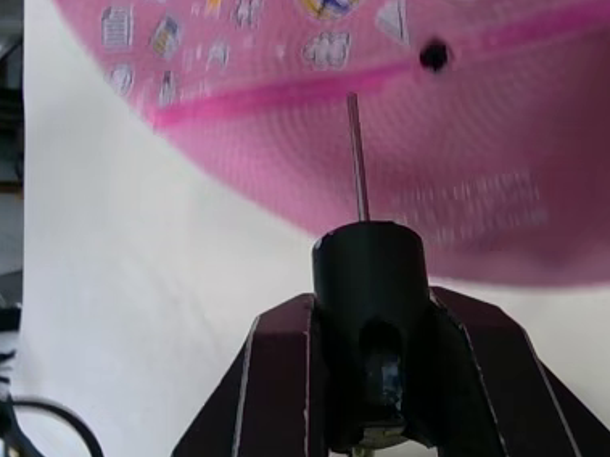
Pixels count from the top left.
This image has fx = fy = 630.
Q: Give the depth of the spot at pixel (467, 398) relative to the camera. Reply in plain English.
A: I'd say 2.9 inches.
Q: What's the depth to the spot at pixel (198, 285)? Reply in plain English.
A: The depth is 13.1 inches.
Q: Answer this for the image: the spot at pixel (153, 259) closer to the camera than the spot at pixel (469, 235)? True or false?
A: False
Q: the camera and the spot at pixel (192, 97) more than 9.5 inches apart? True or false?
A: False
